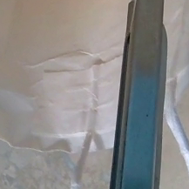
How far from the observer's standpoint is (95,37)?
26.8 centimetres

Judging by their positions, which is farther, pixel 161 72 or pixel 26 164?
pixel 26 164

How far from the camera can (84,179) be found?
13.32 inches

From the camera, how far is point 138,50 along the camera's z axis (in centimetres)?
8.4

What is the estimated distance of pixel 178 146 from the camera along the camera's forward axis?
25.6cm

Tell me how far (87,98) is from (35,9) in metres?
0.08

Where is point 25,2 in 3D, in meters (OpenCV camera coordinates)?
(-0.052, -0.070, 0.255)

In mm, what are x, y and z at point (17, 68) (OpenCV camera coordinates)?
(-60, -20, 260)

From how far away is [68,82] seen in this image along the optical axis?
0.907ft

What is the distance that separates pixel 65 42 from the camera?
0.27m

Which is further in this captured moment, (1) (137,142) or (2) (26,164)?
(2) (26,164)

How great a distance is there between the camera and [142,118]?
0.264ft

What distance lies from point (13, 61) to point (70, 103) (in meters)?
0.06

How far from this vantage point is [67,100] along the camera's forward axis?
28.2cm

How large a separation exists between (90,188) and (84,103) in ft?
0.32

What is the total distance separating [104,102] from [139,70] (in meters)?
0.21

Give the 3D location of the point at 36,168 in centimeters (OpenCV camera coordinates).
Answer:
(-6.7, 8.6, 39.2)

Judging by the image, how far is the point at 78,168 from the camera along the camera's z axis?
330 mm

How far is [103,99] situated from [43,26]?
7.8cm

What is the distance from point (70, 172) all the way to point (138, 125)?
28.2 cm
